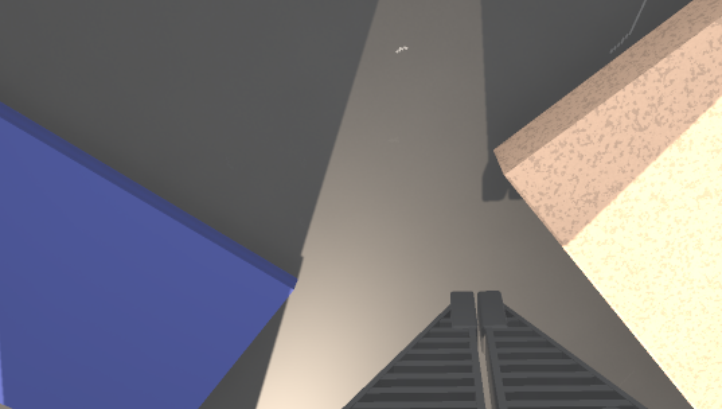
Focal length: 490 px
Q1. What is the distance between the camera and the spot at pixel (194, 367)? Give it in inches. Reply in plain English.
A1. The distance between the lens and the spot at pixel (194, 367) is 6.7 inches.

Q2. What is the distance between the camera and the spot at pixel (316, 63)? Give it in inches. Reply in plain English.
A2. The distance between the lens and the spot at pixel (316, 63) is 5.0 inches.

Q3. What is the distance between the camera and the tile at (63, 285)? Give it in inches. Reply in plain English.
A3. The distance between the lens and the tile at (63, 285) is 6.3 inches.

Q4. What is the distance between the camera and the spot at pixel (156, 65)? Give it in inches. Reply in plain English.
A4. The distance between the lens and the spot at pixel (156, 65) is 5.2 inches.

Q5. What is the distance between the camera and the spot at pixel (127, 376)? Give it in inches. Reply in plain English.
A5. The distance between the lens and the spot at pixel (127, 376) is 6.8 inches.

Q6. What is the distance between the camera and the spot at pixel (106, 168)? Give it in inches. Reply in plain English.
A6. The distance between the lens and the spot at pixel (106, 168) is 5.7 inches.

